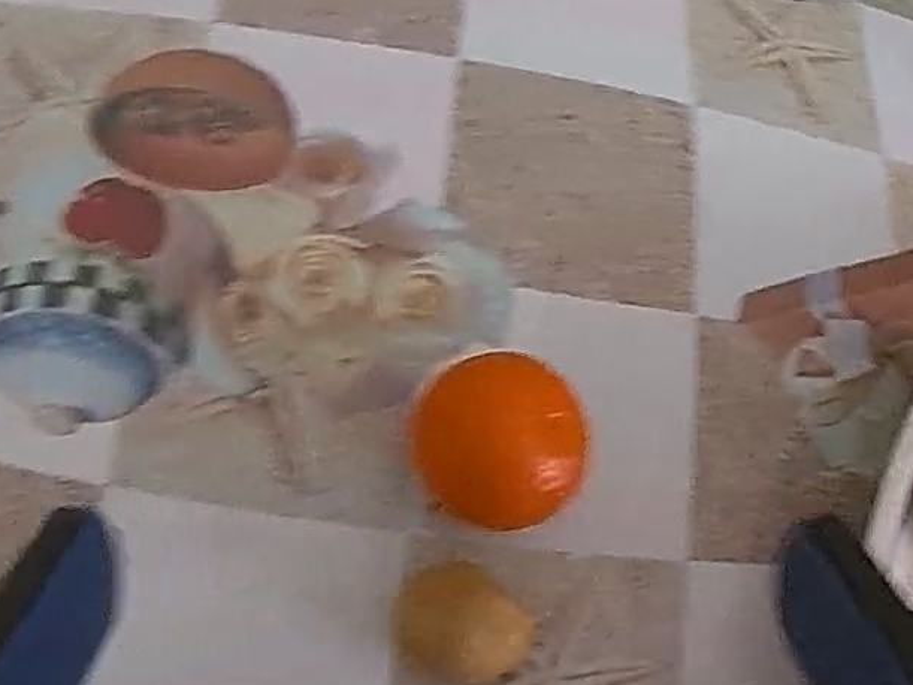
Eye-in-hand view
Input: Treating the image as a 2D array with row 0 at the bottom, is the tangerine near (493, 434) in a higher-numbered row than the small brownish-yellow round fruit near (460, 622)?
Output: yes
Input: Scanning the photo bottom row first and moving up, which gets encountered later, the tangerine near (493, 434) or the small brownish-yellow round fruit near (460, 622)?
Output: the tangerine
